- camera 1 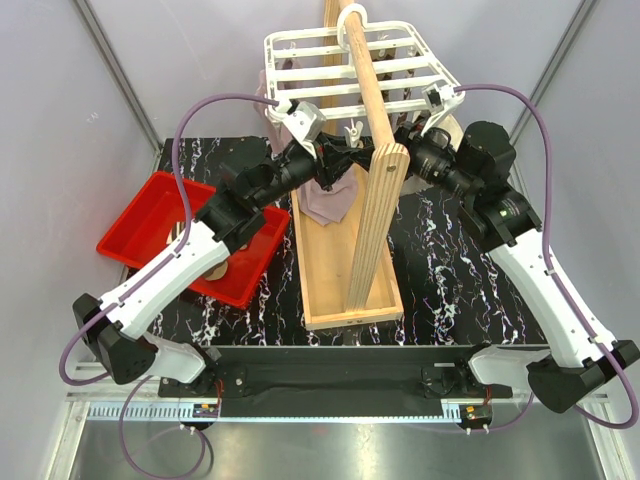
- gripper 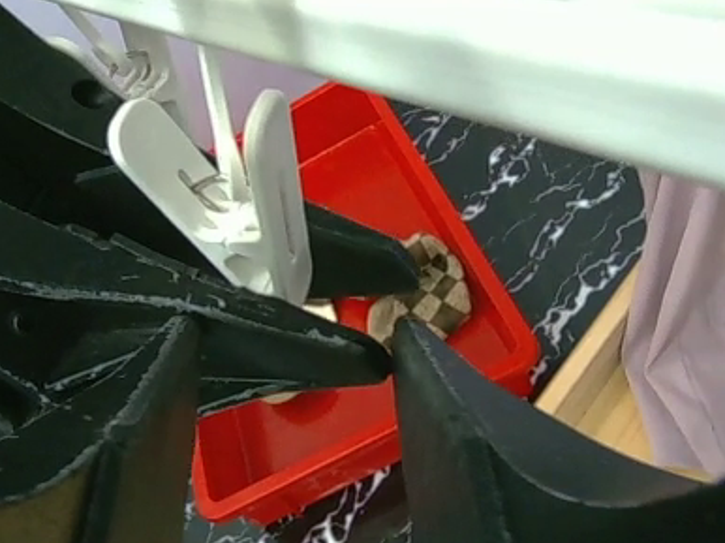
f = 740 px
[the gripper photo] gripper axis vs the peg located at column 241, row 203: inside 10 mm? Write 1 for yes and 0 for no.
0
